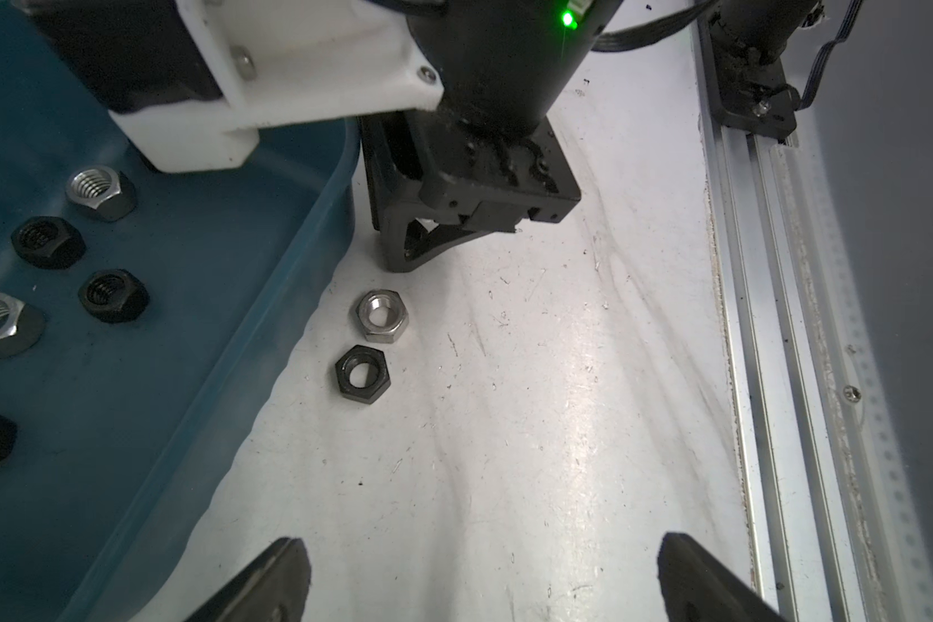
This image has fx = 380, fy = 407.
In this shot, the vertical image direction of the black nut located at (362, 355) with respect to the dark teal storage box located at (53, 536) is up.
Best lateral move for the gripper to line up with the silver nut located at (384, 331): left.
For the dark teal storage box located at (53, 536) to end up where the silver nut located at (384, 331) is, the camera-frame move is 11.8cm right, 7.4cm up and 4.5cm forward.
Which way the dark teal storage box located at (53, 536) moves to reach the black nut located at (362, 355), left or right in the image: right.
